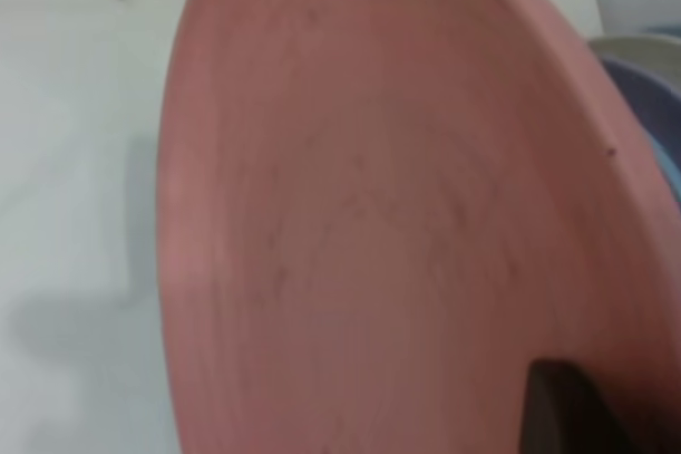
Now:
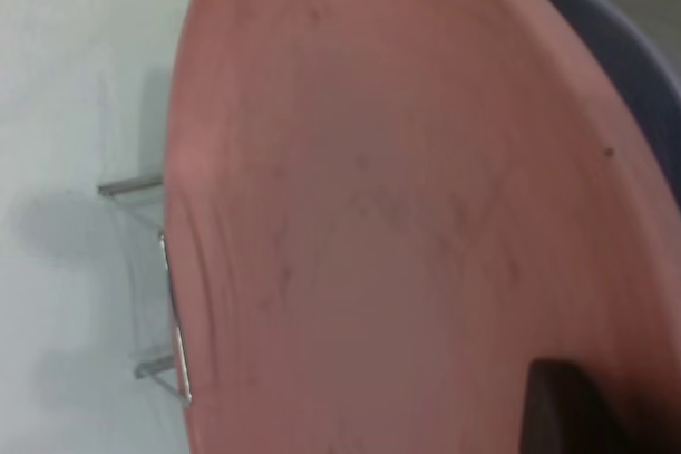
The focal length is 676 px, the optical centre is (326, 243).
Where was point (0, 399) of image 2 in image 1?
[156, 450]
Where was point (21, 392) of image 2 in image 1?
[173, 442]
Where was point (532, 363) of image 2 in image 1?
on the gripper
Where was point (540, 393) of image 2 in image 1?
on the gripper
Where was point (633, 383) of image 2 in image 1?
on the gripper
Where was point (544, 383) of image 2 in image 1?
on the gripper
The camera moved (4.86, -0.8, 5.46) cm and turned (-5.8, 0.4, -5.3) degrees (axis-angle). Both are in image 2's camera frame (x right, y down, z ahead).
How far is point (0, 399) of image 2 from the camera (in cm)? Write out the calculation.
Match in image 1: (156, 450)
Lens distortion: small
Without the rotation = (156, 450) rotated by (5.8, -0.4, 5.3) degrees = (140, 361)
Shift in x = 140 − 0 = 140 px
Pixels from centre = 140 − 326 = -186 px
Depth = (focal length × move right − pixels from centre × move ahead) ÷ shift = (676 × 4.86 − (-186) × 5.46) ÷ 140 = (3285.36 − (-1015.56)) ÷ 140 = 4300.92 ÷ 140 = 30.7 cm
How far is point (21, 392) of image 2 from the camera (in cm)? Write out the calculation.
Match in image 1: (173, 442)
Lens distortion: small
Without the rotation = (173, 442) rotated by (5.8, -0.4, 5.3) degrees = (157, 355)
Shift in x = 157 − 21 = 136 px
Pixels from centre = 157 − 326 = -169 px
Depth = (focal length × move right − pixels from centre × move ahead) ÷ shift = (676 × 4.86 − (-169) × 5.46) ÷ 136 = (3285.36 − (-922.74)) ÷ 136 = 4208.1 ÷ 136 = 30.9 cm
